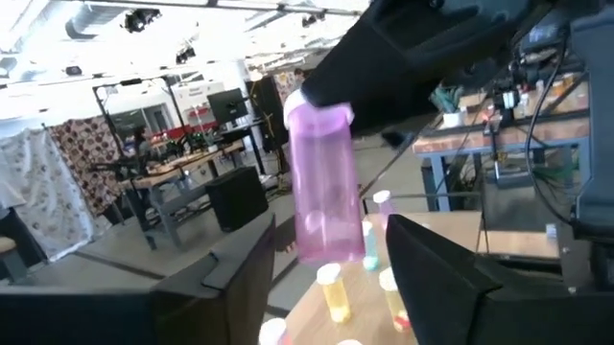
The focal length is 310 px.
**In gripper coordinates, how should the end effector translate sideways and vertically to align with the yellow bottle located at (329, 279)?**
right: 0.5 in and down: 6.6 in

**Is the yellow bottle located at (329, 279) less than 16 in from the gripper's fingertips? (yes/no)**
yes

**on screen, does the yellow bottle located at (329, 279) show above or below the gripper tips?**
below

